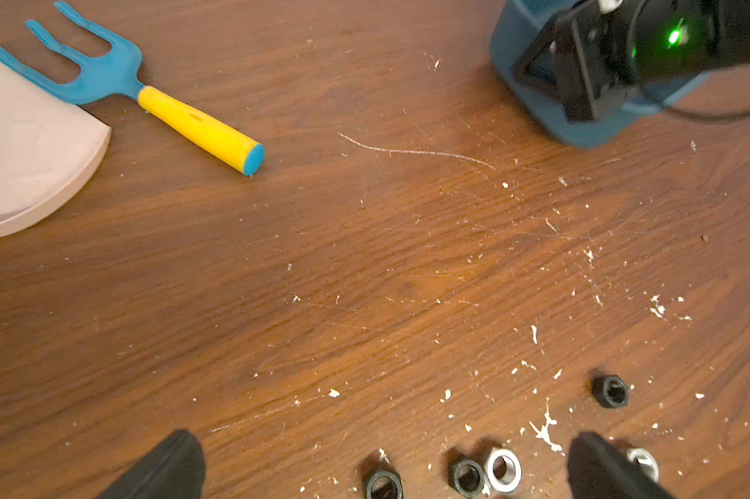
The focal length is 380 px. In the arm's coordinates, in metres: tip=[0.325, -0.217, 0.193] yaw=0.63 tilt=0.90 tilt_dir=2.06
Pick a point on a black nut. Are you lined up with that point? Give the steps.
Black nut: pixel (464, 470)
Where the gripper would land if lowered straight down: (333, 419)
Error right in the image ≈ 0.088 m
Error up in the image ≈ -0.029 m
Image right, in the arm's axes = (cos(yaw), sin(yaw)) = (cos(0.63), sin(0.63)) = (0.808, 0.589)
Image up, in the arm's axes = (-sin(yaw), cos(yaw)) = (-0.589, 0.808)
Move = error right * image right + error up * image up = 0.088 * (0.808, 0.589) + (-0.029) * (-0.589, 0.808) = (0.088, 0.028) m
New position = tip + move = (0.325, -0.217) + (0.088, 0.028) = (0.413, -0.189) m
Length of the move = sqrt(0.088^2 + 0.028^2) = 0.092 m
Lined up (within 0.02 m)? 0.092 >= 0.02, so no
